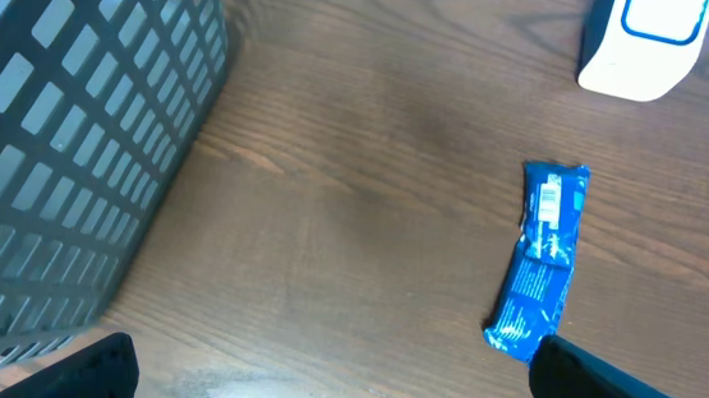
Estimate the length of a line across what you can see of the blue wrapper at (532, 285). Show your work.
Actual size ≈ 18.9 cm
Edges: (514, 358), (562, 166)
Size in pixels = sqrt((562 - 514)^2 + (358 - 166)^2) = 198 px
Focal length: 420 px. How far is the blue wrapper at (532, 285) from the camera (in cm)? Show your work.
Distance from the camera = focal length * actual size / size in pixels = 420 * 18.9 / 198 = 40.1 cm
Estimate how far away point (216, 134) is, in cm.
43.2
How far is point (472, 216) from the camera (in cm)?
41.1
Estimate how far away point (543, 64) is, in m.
0.457
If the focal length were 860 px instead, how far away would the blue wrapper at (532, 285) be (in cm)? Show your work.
Distance from the camera = focal length * actual size / size in pixels = 860 * 18.9 / 198 = 82.1 cm
